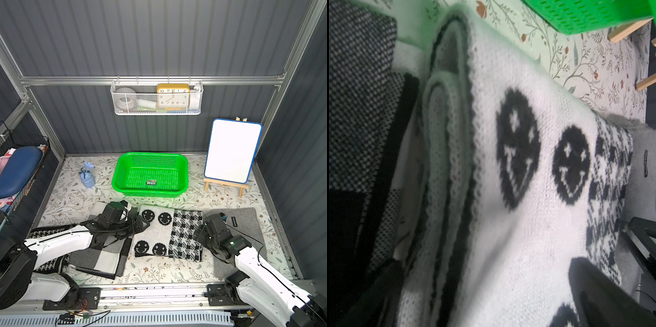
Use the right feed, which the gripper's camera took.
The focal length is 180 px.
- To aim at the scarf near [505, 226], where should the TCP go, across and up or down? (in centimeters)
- right 1.2 centimeters / up 1.1 centimeters
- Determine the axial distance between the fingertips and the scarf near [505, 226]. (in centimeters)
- roughly 1.5 centimeters
